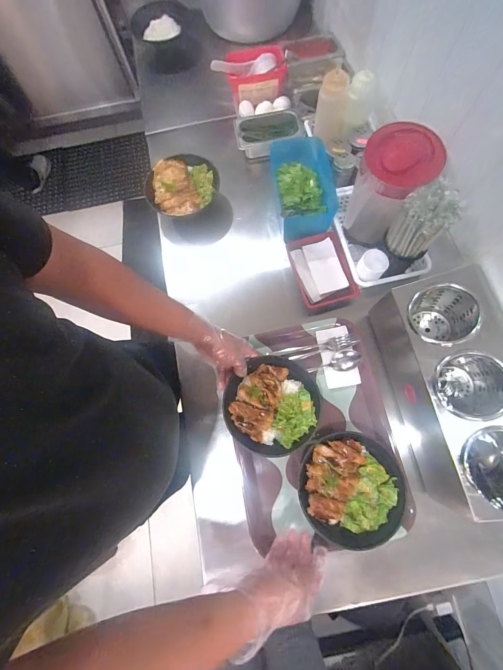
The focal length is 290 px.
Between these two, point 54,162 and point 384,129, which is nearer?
point 384,129

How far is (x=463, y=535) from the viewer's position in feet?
1.781

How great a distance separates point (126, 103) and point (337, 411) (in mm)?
2088

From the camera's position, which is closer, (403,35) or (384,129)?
(384,129)

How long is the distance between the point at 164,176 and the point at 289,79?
1.490ft

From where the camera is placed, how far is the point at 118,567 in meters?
1.213

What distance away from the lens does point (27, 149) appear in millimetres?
1840

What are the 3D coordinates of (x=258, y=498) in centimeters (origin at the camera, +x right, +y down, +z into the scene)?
(1.5, 32.8, 57.7)

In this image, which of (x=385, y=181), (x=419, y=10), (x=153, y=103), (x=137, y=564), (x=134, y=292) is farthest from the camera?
(x=137, y=564)

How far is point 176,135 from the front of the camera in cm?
86.2

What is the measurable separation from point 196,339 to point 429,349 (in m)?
0.407

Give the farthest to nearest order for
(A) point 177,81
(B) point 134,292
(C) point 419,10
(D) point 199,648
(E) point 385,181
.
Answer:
(A) point 177,81, (C) point 419,10, (E) point 385,181, (B) point 134,292, (D) point 199,648

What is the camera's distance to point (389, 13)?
72.9 centimetres

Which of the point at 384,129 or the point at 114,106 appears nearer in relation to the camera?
the point at 384,129

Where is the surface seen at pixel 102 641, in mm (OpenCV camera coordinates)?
(-162, 333, 314)

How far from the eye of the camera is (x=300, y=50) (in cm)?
82.1

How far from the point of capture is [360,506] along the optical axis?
0.501 m

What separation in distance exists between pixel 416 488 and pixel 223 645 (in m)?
0.469

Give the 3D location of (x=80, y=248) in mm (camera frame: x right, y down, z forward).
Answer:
(-238, -120, 401)

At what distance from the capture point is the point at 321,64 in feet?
2.668

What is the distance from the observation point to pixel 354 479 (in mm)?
510

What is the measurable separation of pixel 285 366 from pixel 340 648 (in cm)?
117.9

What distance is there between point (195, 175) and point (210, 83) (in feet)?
1.280
